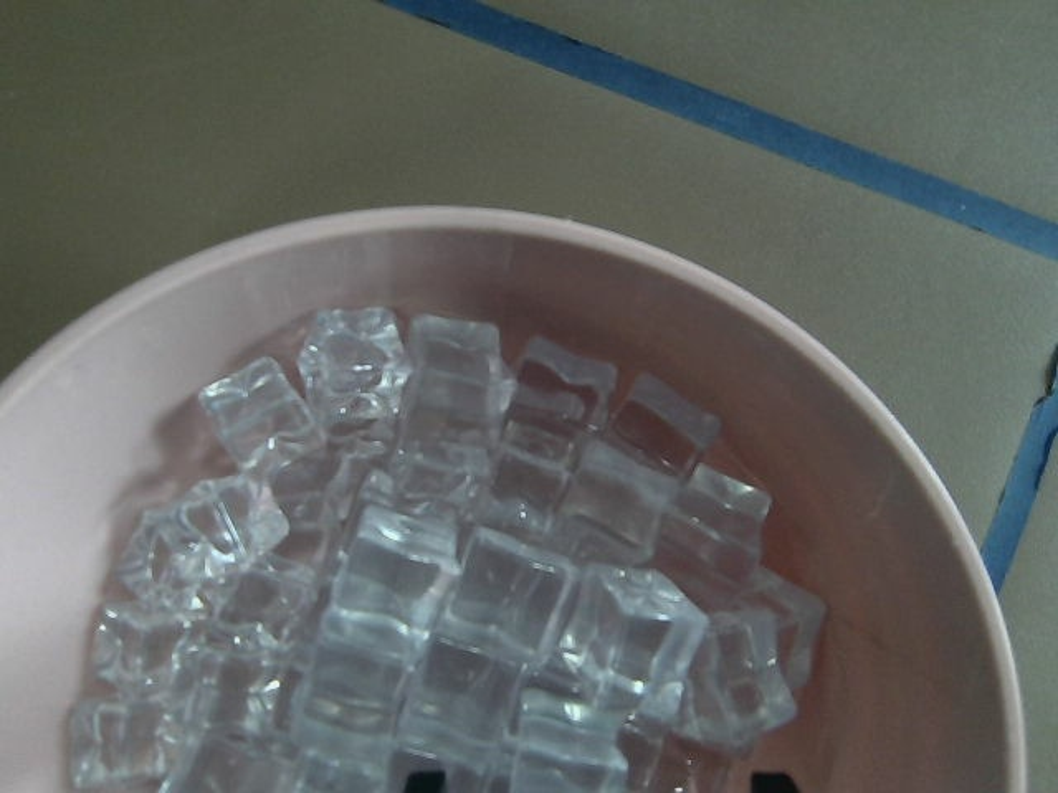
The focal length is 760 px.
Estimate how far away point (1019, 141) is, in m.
0.23
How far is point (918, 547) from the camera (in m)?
0.14
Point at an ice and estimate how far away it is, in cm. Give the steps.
Pixel: (262, 420)
Opposite edges: (236, 372), (283, 459)
Apparent size = √((283 − 236)² + (459 − 372)²) = 99 px
Actual size ≈ 2.2 cm
Depth = focal length × actual size ÷ apparent size = 760 × 2.2 ÷ 99 = 16.9 cm
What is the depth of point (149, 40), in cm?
21.6
